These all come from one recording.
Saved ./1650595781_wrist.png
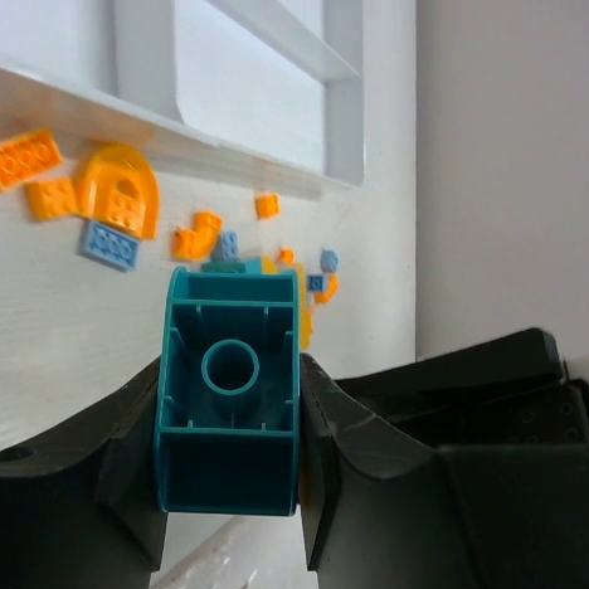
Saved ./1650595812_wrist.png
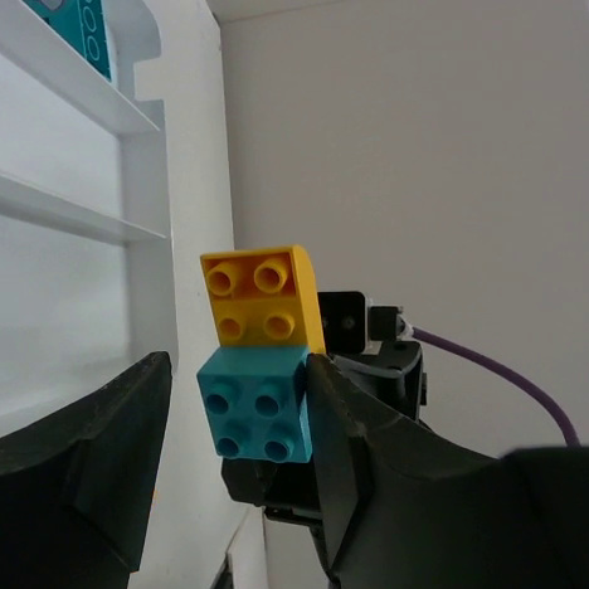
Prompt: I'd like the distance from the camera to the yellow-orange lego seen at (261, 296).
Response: 15.8 centimeters.

